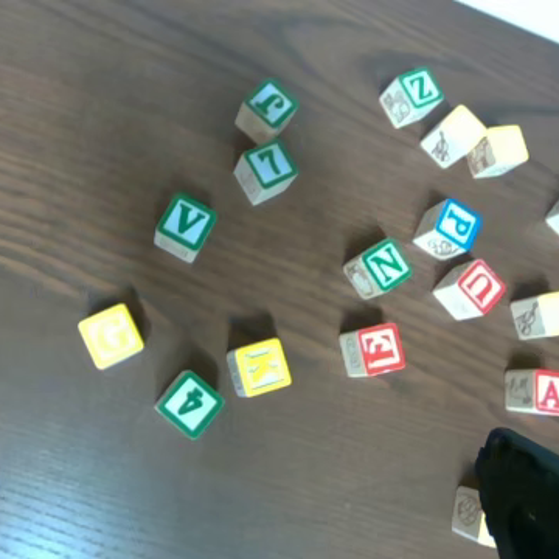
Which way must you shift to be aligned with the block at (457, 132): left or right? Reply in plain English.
In the photo, the block at (457, 132) is found to the right of the gripper.
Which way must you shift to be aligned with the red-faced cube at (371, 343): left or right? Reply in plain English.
In the photo, the red-faced cube at (371, 343) is found to the right of the gripper.
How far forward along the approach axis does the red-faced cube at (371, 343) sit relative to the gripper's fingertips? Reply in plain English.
Moving straight along its axis, the tool tip reaches the level of the red-faced cube at (371, 343) after 20.9 centimetres.
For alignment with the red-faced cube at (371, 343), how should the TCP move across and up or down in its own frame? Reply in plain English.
In the gripper's own frame, pointing the fingers straight at the red-faced cube at (371, 343) calls for a shift of 9.2 centimetres right and 11.1 centimetres down.
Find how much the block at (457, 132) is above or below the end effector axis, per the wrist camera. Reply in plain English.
In the eye-in-hand camera, the up/down gap between the gripper's aim and the block at (457, 132) is 0.5 centimetres up.
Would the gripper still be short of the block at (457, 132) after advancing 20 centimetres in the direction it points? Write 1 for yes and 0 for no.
1
